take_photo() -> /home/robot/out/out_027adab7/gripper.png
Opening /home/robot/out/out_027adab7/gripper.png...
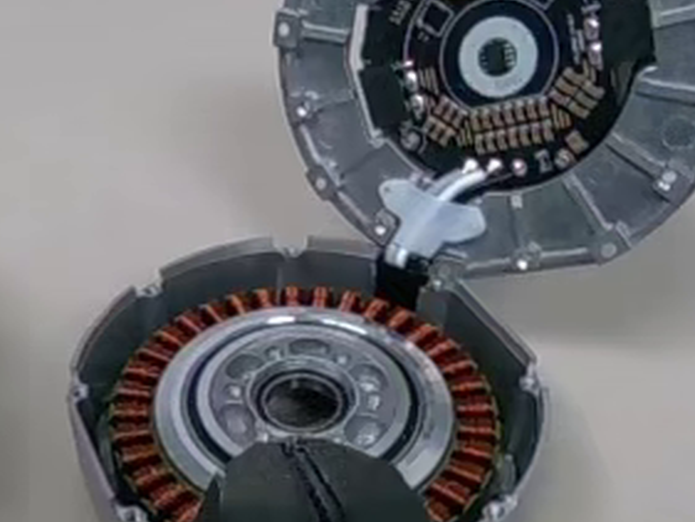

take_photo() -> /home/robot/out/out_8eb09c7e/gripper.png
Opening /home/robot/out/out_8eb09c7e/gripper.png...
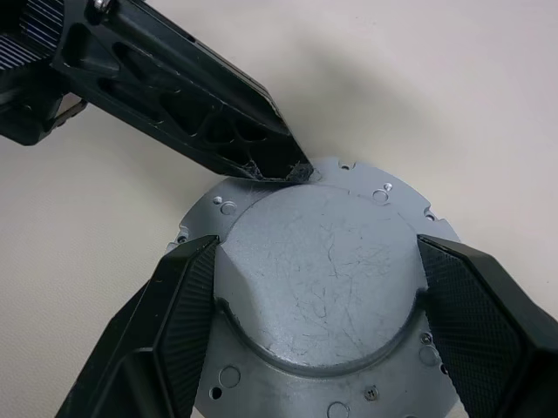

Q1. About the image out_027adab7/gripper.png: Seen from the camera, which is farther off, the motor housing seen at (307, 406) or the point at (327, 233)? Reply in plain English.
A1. Measured from the camera, the farther of the motor housing seen at (307, 406) and the point at (327, 233) is the point at (327, 233).

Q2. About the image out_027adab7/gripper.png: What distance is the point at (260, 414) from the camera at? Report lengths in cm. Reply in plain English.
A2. The point at (260, 414) has a depth from the camera of 19.1 cm.

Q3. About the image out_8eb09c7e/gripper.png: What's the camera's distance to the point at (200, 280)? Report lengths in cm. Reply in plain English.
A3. The point at (200, 280) has a depth from the camera of 8.0 cm.

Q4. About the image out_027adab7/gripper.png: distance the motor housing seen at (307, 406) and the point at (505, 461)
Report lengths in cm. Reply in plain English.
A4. The point at (505, 461) lies at a distance from the motor housing seen at (307, 406) of about 3.9 cm.

